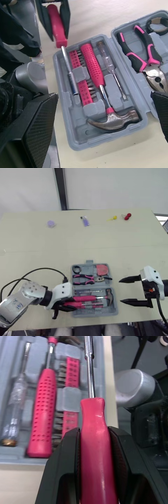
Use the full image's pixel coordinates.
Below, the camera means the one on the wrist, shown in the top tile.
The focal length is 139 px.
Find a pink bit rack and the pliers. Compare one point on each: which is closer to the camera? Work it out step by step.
Pink bit rack: at (75, 57), depth ≈ 27.8 cm
Pliers: at (149, 68), depth ≈ 22.6 cm
Compare the depths: 22.6 < 27.8
Closer: pliers
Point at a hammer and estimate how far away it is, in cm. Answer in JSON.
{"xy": [95, 75], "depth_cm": 24.3}
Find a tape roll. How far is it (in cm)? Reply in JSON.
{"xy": [148, 25], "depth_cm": 27.1}
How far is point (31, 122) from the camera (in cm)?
6.2
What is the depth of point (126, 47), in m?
0.258
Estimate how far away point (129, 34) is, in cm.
28.1
